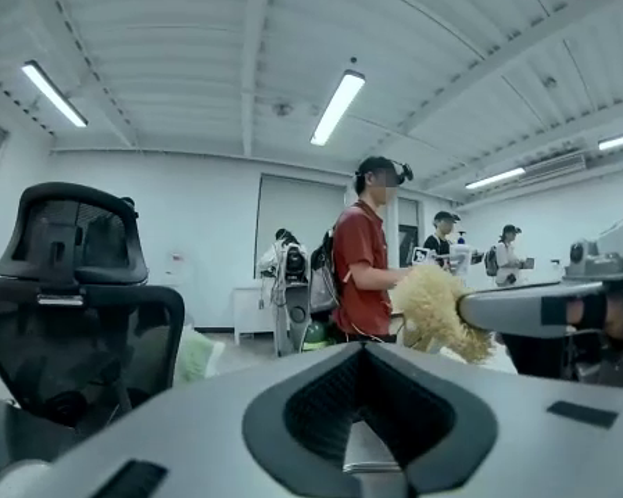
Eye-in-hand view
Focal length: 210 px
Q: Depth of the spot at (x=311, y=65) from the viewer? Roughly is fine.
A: Close to 63 inches.
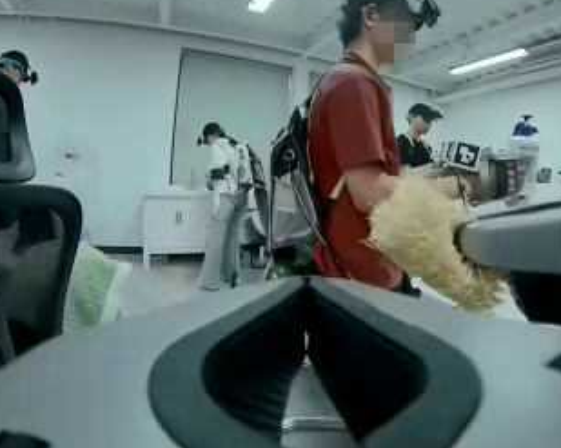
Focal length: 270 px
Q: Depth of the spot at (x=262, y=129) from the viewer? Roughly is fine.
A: Close to 138 inches.
